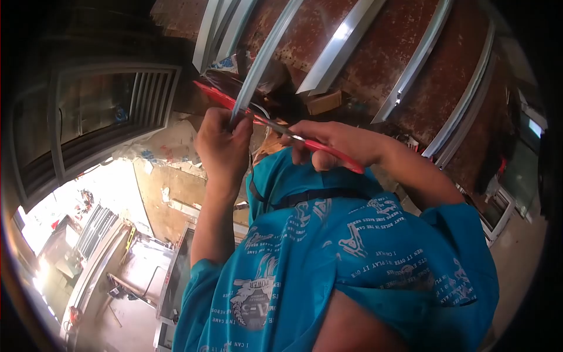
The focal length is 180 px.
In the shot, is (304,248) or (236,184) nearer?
(304,248)

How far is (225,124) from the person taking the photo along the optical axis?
248 mm

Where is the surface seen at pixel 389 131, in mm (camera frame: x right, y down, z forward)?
(934, -365, 1270)

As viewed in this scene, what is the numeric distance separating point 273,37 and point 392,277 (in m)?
0.338

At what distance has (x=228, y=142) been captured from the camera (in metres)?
0.241

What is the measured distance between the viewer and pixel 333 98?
3.350 feet

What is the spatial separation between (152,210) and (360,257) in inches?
84.25

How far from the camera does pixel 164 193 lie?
1.530 metres

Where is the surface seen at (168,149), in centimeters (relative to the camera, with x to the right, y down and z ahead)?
(-68.9, -16.3, 97.2)

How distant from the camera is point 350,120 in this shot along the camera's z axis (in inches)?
47.98

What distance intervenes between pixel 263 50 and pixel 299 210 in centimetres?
24.8

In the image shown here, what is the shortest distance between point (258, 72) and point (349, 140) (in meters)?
0.161

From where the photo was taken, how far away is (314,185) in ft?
1.038

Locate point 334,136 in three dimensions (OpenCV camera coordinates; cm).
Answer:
(7.7, -5.3, 23.3)

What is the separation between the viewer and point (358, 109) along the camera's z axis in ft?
3.802

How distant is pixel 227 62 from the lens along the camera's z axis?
597 millimetres

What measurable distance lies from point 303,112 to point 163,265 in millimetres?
2444

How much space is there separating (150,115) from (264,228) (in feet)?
4.653

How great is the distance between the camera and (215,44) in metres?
0.334
